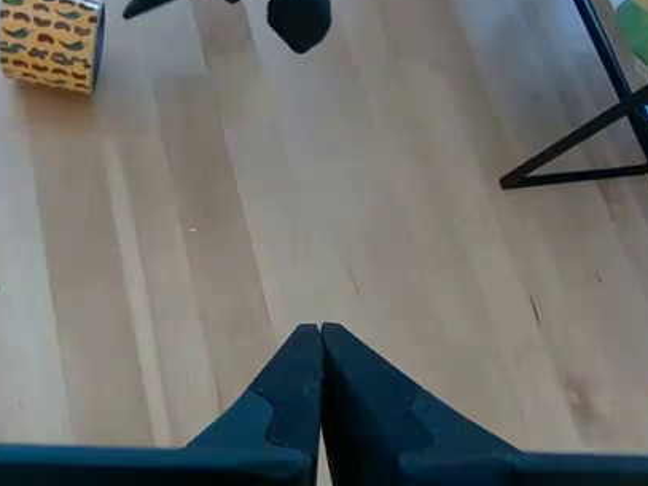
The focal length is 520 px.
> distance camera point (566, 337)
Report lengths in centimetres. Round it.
About 47 centimetres from the camera.
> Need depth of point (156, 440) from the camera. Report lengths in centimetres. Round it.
Roughly 31 centimetres.
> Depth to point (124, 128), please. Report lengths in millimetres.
373 millimetres.
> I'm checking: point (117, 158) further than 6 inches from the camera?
yes
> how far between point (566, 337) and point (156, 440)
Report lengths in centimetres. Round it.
~36 centimetres
